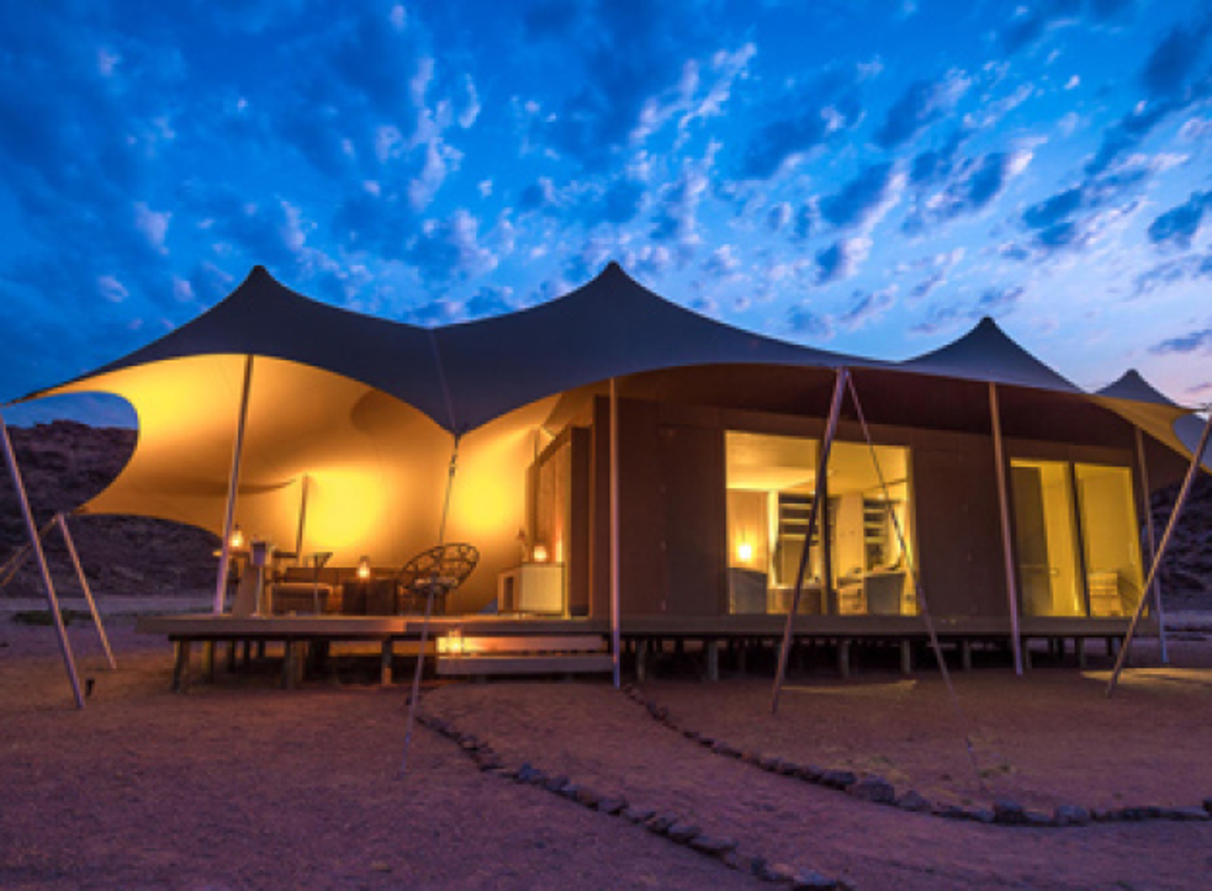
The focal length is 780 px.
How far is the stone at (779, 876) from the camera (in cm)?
238.3
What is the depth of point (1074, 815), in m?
3.056
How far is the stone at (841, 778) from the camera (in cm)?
358.9
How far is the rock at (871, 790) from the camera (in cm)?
339.2
